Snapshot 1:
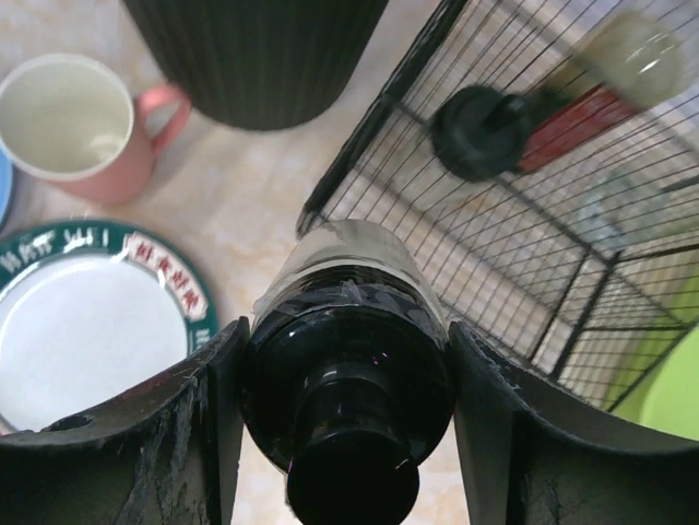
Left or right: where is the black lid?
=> right
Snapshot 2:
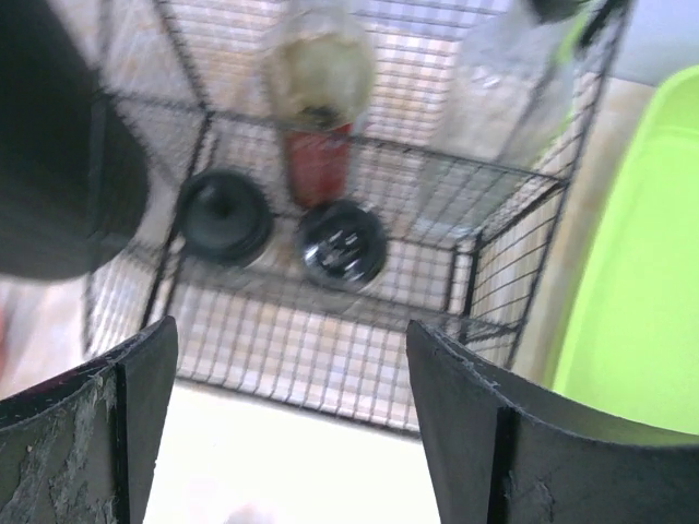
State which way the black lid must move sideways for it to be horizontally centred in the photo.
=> right
